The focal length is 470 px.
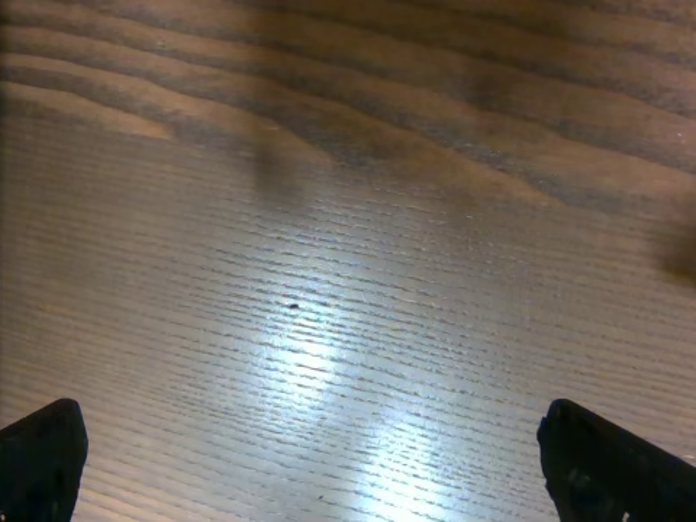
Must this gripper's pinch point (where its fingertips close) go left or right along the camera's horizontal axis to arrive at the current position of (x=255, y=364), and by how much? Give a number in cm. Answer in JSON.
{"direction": "left", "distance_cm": 2.8}

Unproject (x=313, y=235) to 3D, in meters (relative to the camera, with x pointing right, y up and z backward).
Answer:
(-0.013, 0.009, -0.174)

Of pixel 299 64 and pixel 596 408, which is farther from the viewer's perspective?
pixel 596 408

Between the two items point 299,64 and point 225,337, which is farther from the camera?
point 225,337

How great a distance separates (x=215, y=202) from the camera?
17.4cm

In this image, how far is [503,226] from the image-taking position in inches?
6.68

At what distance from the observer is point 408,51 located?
158 mm

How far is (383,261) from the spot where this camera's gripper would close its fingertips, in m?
0.090

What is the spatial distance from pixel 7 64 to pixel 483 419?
8.94 inches

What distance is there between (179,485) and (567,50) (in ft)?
0.745

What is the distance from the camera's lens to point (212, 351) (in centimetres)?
18.8

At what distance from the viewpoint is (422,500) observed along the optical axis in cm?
19.7

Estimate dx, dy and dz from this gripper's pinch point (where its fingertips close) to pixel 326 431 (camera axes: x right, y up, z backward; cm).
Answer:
(0.0, -3.6, -9.8)

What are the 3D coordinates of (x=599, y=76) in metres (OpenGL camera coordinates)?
(0.080, 0.059, -0.157)

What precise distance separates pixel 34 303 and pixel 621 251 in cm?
22.8

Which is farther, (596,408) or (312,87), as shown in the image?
(596,408)

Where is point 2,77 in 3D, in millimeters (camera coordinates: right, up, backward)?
(-132, 70, -167)

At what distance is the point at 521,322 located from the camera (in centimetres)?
17.7

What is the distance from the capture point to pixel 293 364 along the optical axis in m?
0.187

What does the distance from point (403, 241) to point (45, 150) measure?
0.466 ft

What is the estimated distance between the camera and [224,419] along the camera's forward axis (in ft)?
0.638

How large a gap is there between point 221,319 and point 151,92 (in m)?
0.090

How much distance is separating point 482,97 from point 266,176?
78 millimetres

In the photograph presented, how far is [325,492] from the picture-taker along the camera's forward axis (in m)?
0.200

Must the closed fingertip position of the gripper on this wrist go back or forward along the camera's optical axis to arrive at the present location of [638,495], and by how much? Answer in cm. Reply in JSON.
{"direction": "back", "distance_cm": 2.6}
